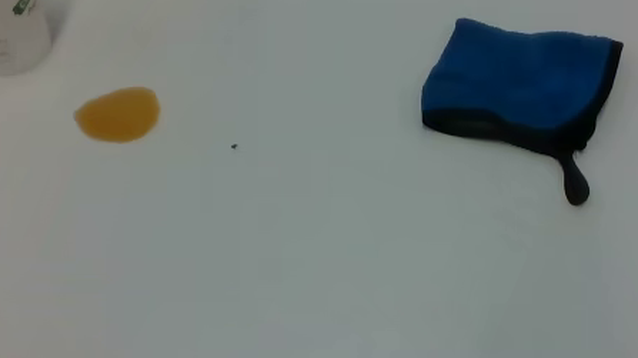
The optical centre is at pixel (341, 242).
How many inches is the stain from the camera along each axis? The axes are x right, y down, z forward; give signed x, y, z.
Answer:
(-6.3, -3.6, 24.6)
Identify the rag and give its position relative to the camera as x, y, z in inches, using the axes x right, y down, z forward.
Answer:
(4.7, -4.2, 23.5)
